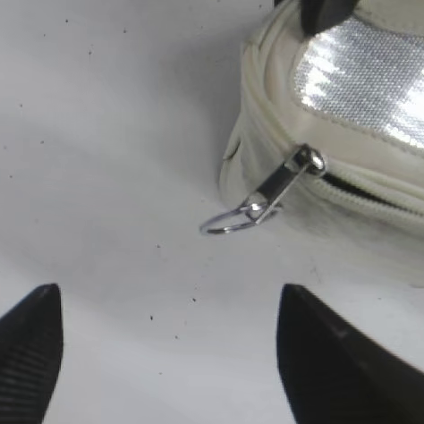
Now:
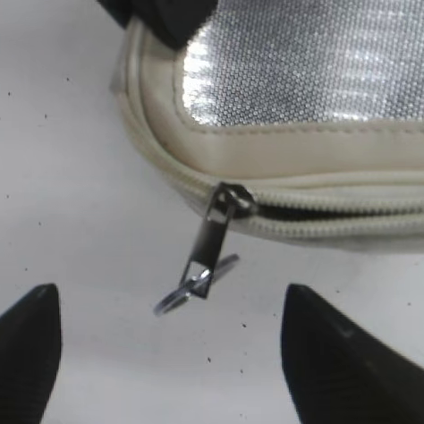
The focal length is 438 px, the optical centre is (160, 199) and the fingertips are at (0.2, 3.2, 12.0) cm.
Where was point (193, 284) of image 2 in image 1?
[251, 211]
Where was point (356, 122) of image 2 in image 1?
[410, 146]
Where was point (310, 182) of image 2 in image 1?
[366, 173]
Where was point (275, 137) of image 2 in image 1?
[350, 132]
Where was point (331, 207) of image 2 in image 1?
[378, 194]
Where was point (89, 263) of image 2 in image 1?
[79, 191]
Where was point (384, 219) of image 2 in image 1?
[412, 215]
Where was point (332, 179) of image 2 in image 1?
[381, 178]
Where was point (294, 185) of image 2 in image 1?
[355, 169]
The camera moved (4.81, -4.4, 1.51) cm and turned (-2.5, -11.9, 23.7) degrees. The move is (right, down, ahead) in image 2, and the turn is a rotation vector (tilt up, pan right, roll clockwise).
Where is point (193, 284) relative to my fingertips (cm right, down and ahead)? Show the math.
Same point in image 1: (251, 211)
Lens distortion: small
Corrected for the turn = (251, 211) rotated by (2.5, 11.9, -23.7) degrees = (342, 133)
Shift in y = 133 - 284 = -151 px
Pixels from centre = 133 - 199 = -66 px
Depth = (focal length * move down - pixels from centre * move ahead) / shift = (438 * (-4.4) - (-66) * 1.51) / (-151) = (-1927.2 - (-99.66)) / (-151) = -1827.54 / (-151) = 12.1 cm
Right of the camera = (x - centre x) * depth / focal length = (193 - 160) * 12.1 / 438 = 0.9 cm
Down from the camera = (y - centre y) * depth / focal length = (284 - 199) * 12.1 / 438 = 2.3 cm
Offset = (right, down, depth) - fingertips = (0.9, 2.3, 12.1) - (0.2, 3.2, 12.0) = (0.7, -0.9, 0.1) cm
If I closed now, would that point be between the fingertips? yes
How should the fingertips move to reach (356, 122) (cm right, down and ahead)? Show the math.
Same point in image 1: (410, 146)
Lens distortion: small
Corrected for the turn = (410, 146) rotated by (2.5, 11.9, -23.7) degrees = (493, -15)
Shift in x = 493 - 356 = 137 px
Pixels from centre = 493 - 160 = 333 px
Depth = (focal length * move right - pixels from centre * move ahead) / shift = (438 * 4.81 - 333 * 1.51) / 137 = (2106.78 - 502.83) / 137 = 1603.95 / 137 = 11.7 cm
Right of the camera = (x - centre x) * depth / focal length = (356 - 160) * 11.7 / 438 = 5.2 cm
Down from the camera = (y - centre y) * depth / focal length = (122 - 199) * 11.7 / 438 = -2.1 cm
Offset = (right, down, depth) - fingertips = (5.2, -2.1, 11.7) - (0.2, 3.2, 12.0) = (5.0, -5.3, -0.3) cm
If I closed now, would that point be between the fingertips? no
